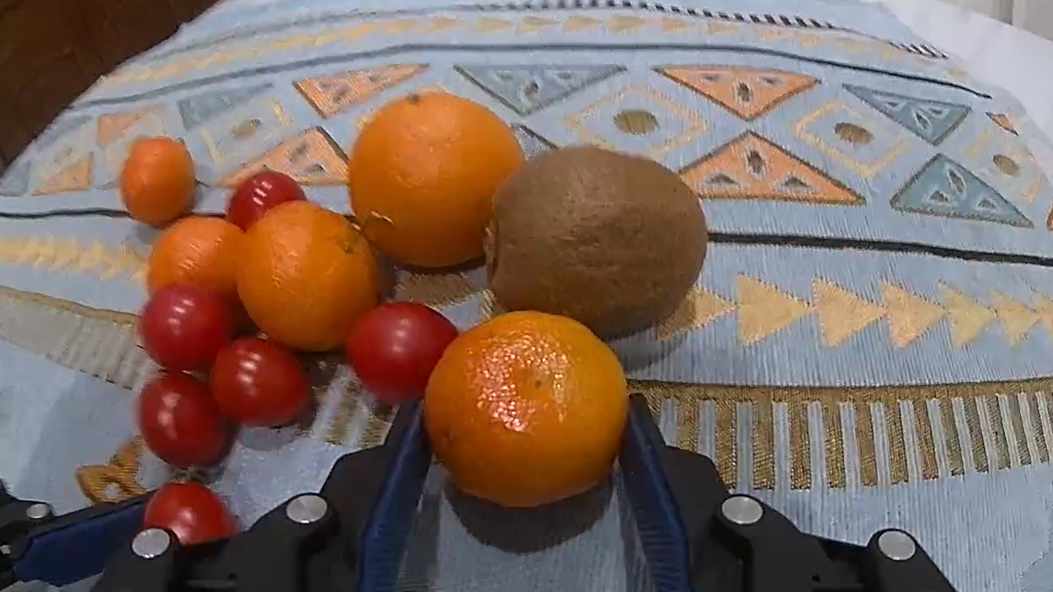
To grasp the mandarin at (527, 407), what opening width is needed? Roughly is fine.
About 0.04 metres.
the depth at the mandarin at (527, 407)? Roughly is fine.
The depth is 0.10 metres.
